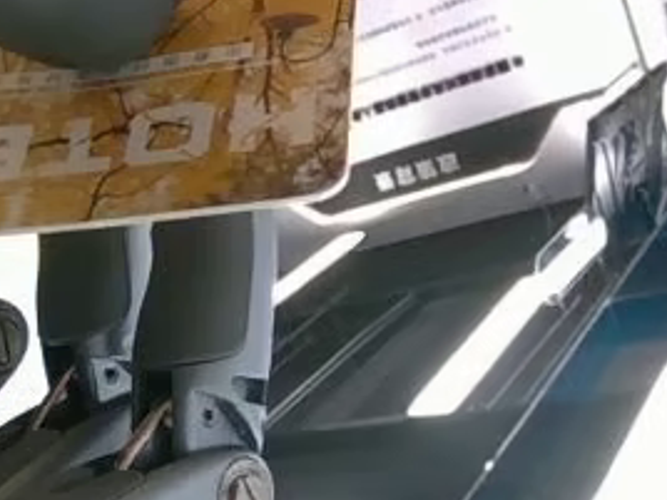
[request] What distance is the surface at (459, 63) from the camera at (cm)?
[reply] 657.8 centimetres.
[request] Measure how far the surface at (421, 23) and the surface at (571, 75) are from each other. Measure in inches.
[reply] 35.7 inches.
